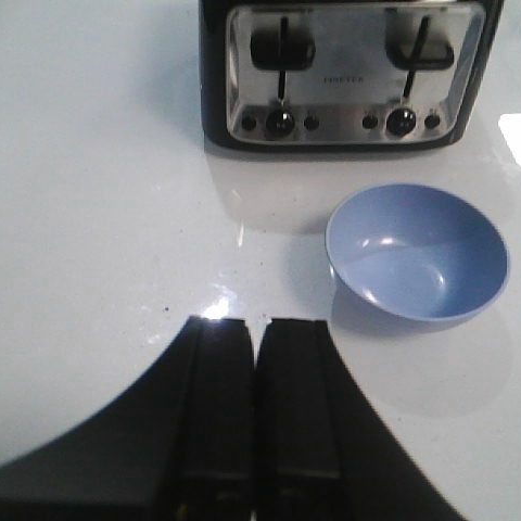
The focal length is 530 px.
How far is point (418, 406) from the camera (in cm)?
37.7
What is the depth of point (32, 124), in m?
0.58
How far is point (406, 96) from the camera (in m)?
0.49
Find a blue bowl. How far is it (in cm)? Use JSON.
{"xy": [417, 252], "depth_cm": 45.6}
